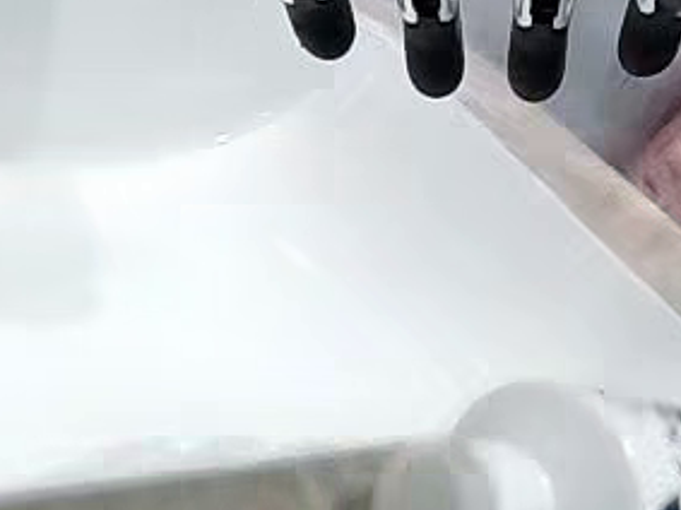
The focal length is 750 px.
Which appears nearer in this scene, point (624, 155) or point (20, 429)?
point (20, 429)

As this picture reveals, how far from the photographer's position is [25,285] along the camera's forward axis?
12.90 inches

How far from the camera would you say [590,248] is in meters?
0.350

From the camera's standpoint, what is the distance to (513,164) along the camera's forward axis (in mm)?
394

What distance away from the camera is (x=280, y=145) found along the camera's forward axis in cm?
44.7

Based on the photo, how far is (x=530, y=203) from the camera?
0.375 meters

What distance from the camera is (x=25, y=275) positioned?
335 millimetres

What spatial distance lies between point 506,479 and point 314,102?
1.203ft

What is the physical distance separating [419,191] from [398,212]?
18mm

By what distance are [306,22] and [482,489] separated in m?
0.109

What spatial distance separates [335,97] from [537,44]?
0.991ft

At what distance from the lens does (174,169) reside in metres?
0.421

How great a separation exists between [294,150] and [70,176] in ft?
0.376

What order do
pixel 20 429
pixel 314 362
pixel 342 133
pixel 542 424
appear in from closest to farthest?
pixel 542 424 < pixel 20 429 < pixel 314 362 < pixel 342 133

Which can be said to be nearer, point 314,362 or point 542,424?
point 542,424

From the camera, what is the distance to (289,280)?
1.212ft

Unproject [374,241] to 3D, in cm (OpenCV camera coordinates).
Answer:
(1.7, -0.7, 39.0)

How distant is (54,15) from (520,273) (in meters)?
0.242

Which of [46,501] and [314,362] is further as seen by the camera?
[314,362]

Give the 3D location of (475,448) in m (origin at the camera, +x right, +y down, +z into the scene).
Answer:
(0.021, 0.030, 0.116)

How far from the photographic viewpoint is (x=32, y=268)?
0.340 m

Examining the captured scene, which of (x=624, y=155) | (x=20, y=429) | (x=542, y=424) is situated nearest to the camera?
(x=542, y=424)

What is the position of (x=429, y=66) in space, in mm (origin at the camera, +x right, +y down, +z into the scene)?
(20, -44, 175)
